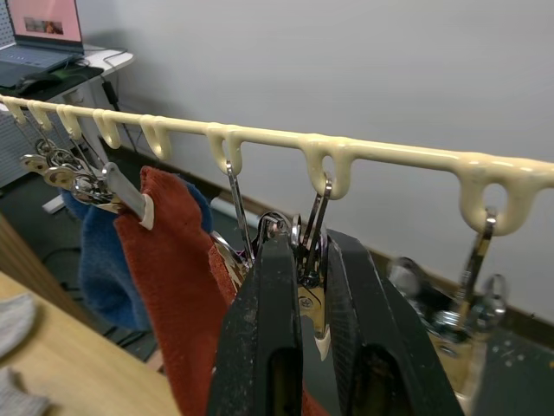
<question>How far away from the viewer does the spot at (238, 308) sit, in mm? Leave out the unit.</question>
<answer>70</answer>
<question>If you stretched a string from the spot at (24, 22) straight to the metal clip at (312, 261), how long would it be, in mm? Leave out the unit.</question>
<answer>1532</answer>
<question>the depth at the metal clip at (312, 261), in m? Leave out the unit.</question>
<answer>0.100</answer>
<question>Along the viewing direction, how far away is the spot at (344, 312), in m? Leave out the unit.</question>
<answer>0.071</answer>
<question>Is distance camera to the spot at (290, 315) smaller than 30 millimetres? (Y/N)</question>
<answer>N</answer>
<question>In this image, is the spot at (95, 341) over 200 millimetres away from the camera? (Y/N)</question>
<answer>Y</answer>
